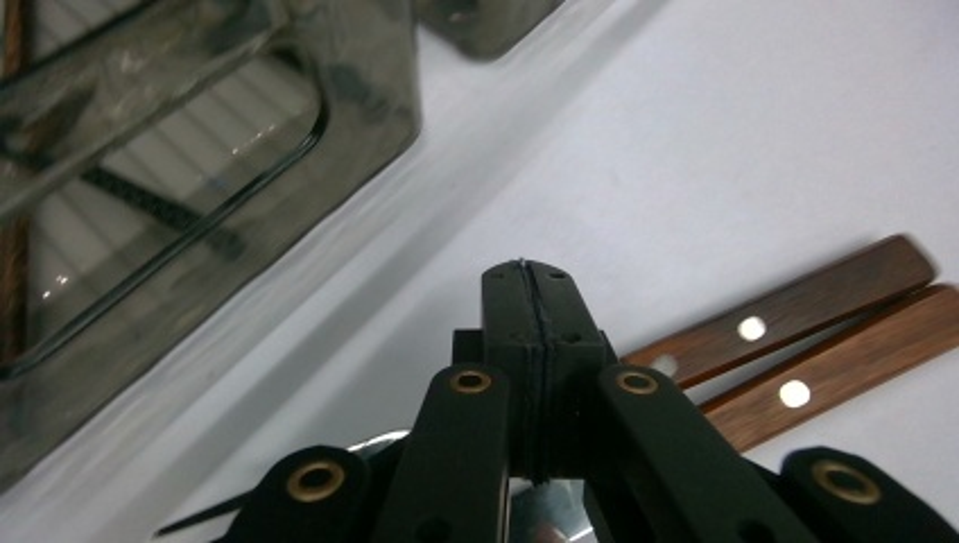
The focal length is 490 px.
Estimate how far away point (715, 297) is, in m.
0.141
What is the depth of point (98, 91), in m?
0.071
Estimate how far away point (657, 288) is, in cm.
14.1
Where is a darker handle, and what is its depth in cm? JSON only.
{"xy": [887, 270], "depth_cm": 13.6}
